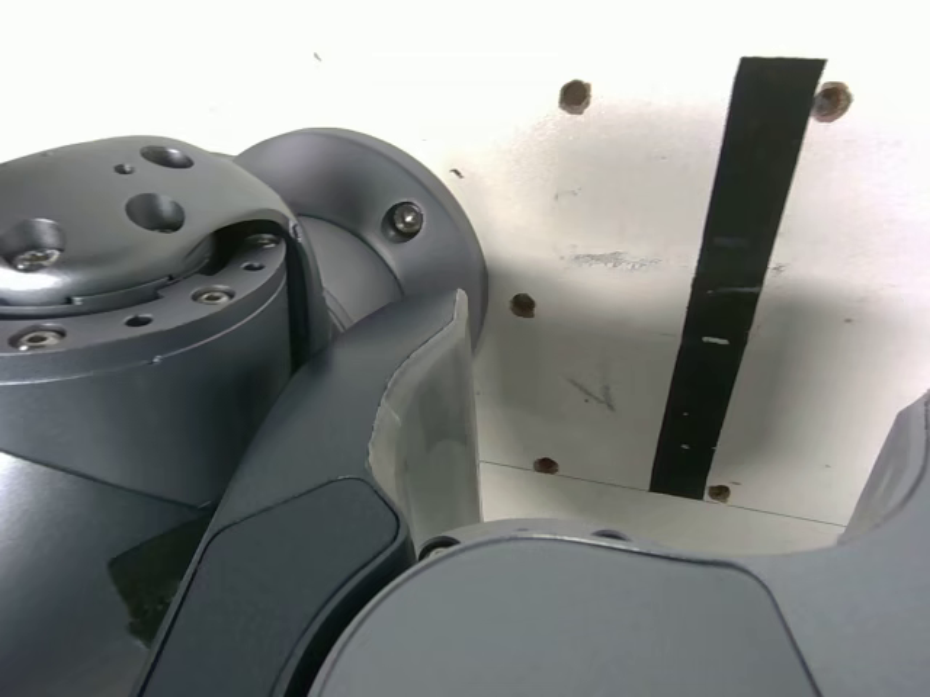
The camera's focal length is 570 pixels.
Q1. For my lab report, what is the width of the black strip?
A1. about 0.020 meters

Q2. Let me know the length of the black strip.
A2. about 0.148 meters

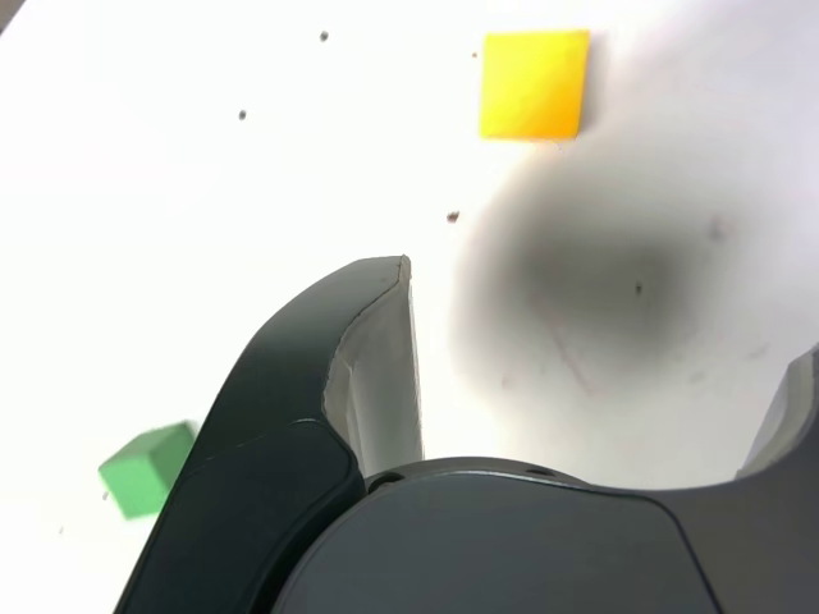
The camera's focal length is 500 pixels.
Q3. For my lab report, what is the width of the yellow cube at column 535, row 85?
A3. about 0.040 meters

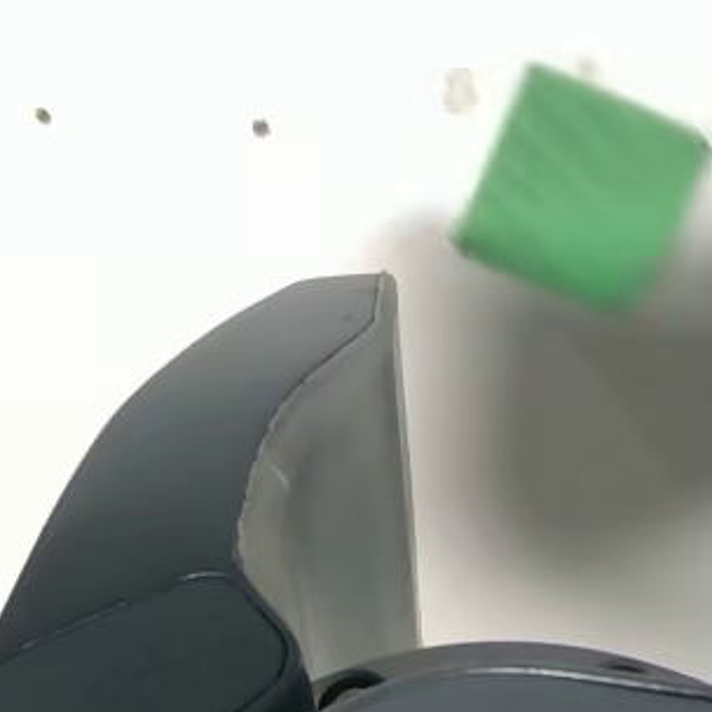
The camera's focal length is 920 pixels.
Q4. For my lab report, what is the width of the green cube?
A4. about 0.041 meters

